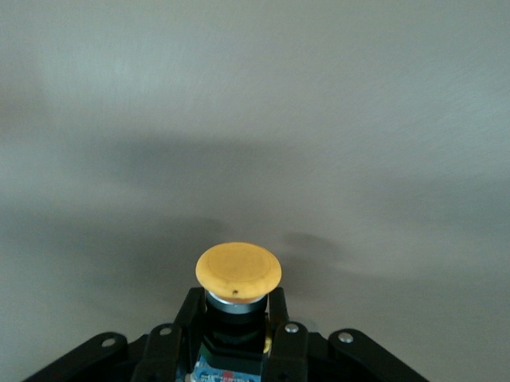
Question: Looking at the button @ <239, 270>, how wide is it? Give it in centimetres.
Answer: 3.9 centimetres

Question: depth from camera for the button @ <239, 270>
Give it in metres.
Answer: 0.140 metres

